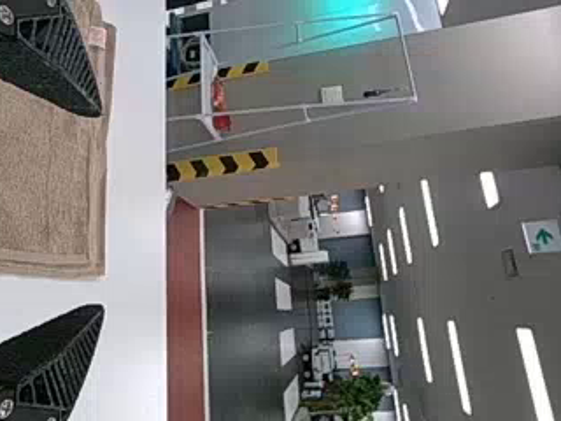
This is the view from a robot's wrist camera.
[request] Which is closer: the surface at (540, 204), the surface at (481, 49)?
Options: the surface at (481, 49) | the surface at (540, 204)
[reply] the surface at (481, 49)
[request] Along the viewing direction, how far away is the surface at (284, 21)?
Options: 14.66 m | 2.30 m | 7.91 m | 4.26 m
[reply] 2.30 m
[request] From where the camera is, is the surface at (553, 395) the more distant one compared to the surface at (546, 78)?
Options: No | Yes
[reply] Yes
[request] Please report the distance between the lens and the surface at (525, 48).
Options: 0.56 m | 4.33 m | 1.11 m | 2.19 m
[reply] 2.19 m
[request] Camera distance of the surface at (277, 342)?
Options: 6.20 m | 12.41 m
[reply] 6.20 m
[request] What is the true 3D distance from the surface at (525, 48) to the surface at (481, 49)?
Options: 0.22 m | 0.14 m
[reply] 0.22 m
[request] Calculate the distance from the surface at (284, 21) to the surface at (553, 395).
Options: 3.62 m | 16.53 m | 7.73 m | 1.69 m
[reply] 3.62 m
